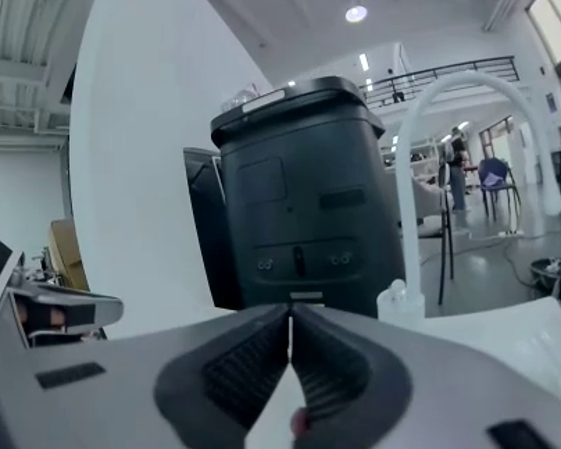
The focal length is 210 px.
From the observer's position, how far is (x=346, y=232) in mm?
539

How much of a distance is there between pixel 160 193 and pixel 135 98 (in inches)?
9.29

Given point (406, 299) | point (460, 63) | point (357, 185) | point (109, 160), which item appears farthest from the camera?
point (460, 63)

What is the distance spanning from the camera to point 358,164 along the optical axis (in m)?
0.511

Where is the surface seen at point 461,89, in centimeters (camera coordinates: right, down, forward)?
(439.5, -315.7, 339.6)

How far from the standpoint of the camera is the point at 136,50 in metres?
0.364

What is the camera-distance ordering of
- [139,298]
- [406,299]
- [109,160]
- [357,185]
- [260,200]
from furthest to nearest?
[260,200], [357,185], [139,298], [109,160], [406,299]

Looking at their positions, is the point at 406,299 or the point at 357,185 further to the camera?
the point at 357,185

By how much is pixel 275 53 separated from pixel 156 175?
249.51 inches

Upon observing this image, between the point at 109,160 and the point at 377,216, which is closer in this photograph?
the point at 109,160

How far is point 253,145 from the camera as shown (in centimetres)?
60.1

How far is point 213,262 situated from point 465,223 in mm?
3052

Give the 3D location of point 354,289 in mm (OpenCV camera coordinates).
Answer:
(201, 183, 552)

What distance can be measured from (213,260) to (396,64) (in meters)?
6.280

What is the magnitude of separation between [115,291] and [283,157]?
50.9cm

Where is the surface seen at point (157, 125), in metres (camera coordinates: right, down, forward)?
(-0.306, -0.233, 0.441)

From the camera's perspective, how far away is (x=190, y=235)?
20.48 inches

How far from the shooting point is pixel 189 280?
19.80 inches

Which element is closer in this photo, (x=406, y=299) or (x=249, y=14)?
(x=406, y=299)

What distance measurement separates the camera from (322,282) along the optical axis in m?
0.581

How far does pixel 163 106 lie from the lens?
45.1 centimetres

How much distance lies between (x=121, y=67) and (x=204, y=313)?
61.7 centimetres

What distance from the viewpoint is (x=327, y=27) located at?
3792 mm
